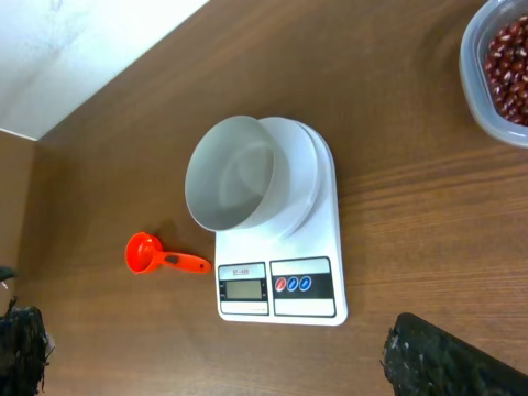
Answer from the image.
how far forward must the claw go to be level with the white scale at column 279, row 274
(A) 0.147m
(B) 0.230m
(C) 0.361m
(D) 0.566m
(B)
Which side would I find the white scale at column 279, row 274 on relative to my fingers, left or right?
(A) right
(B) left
(A)
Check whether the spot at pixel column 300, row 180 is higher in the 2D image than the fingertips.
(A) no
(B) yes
(B)
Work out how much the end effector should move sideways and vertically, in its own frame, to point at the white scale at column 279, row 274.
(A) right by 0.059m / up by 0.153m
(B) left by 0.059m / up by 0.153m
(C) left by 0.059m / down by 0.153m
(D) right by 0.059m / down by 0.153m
(D)
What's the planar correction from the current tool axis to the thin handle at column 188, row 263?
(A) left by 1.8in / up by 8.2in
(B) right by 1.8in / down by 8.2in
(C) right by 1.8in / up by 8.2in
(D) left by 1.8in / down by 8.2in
(D)
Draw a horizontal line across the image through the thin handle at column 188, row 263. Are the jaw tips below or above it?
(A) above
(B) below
(B)
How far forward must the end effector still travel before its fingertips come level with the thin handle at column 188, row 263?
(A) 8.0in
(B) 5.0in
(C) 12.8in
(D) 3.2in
(C)
